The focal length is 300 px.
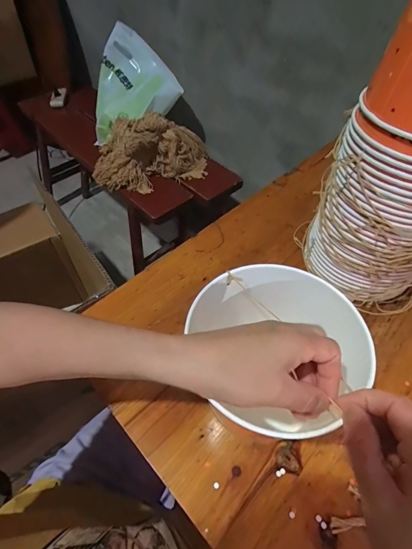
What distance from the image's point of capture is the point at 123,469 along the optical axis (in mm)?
467

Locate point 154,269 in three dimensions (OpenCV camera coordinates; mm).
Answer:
(-83, -8, 484)

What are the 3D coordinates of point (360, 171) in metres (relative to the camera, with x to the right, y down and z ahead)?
(0.168, -0.112, 0.327)

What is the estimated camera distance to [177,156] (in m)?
0.932

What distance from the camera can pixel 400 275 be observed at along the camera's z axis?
0.402m

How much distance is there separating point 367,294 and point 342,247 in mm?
86

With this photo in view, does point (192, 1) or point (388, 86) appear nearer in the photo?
point (388, 86)

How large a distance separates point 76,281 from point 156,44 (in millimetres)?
892

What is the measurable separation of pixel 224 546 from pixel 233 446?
0.084 meters

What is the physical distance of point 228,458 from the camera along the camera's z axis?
327mm

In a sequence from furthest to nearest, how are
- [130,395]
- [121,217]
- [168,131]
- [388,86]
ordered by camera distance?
[121,217], [168,131], [130,395], [388,86]

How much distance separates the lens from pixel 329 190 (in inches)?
15.39

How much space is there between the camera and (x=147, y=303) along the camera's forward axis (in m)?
0.474

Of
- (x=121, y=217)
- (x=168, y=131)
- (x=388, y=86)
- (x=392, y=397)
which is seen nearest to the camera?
(x=392, y=397)

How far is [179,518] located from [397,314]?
1.425 ft

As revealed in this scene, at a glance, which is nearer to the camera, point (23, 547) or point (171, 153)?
point (23, 547)

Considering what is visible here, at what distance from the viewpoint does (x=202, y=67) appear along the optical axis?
1.031 meters

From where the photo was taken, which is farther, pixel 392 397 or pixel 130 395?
pixel 130 395

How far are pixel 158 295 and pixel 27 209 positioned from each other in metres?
0.726

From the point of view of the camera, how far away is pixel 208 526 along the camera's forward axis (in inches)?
11.53

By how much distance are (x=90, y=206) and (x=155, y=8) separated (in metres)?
0.852

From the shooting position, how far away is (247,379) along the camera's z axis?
7.99 inches

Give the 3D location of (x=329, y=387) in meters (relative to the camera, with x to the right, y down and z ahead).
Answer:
(0.096, 0.088, 0.234)
